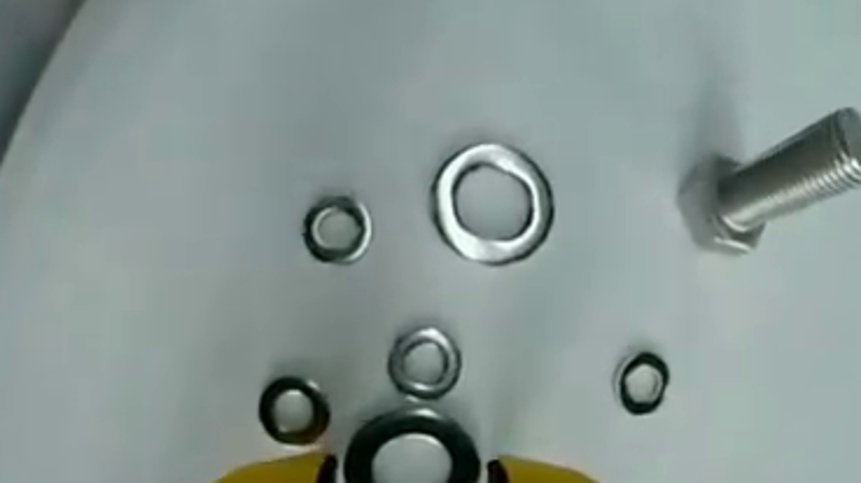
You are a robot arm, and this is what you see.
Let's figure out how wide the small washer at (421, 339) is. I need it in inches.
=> 0.8 in
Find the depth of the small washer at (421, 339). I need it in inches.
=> 5.1 in
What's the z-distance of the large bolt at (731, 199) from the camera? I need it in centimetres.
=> 11.9 cm
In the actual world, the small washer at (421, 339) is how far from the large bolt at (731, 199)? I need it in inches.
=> 3.9 in
